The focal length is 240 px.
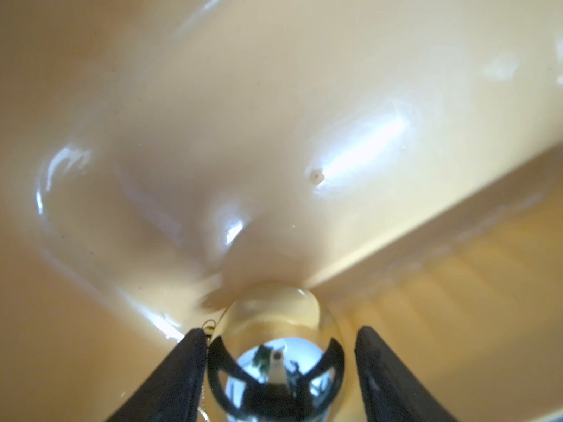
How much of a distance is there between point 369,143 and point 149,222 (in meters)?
0.10

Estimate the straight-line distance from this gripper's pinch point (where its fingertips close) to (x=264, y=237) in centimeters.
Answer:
4.0

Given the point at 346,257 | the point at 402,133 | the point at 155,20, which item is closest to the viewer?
the point at 155,20

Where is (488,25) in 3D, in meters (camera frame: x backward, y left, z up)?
(-0.082, -0.071, 0.060)

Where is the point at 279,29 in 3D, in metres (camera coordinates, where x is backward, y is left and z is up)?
(-0.077, 0.001, 0.055)

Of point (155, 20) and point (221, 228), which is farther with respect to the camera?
point (221, 228)

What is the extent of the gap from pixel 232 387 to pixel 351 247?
7.3 cm

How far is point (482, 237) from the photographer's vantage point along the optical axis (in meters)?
0.11

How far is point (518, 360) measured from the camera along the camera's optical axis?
0.277 ft

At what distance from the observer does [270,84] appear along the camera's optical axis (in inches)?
3.26

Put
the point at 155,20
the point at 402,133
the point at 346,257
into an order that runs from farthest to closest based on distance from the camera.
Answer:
the point at 346,257
the point at 402,133
the point at 155,20

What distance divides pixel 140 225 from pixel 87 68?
5.6cm

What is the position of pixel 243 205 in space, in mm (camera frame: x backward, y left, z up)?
(-101, 16, 2)

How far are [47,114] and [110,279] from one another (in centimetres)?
6.8

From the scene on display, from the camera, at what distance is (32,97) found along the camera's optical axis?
76 millimetres

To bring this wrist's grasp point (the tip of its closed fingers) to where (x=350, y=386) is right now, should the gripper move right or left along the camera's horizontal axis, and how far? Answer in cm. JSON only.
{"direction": "right", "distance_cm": 2.8}

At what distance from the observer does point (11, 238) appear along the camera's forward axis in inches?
3.60

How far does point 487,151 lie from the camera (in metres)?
0.10

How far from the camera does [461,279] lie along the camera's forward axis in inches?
4.25

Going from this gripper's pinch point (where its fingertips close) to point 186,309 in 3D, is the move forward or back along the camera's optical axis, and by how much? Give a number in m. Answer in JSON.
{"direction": "forward", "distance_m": 0.027}

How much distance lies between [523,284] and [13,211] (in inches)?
7.96

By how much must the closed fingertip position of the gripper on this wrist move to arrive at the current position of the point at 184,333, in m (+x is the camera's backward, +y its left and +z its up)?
(-0.034, 0.051, -0.014)

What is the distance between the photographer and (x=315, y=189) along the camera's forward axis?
0.332 ft

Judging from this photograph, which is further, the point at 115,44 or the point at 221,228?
the point at 221,228

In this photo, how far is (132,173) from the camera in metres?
0.09

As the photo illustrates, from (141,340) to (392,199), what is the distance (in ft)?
0.45
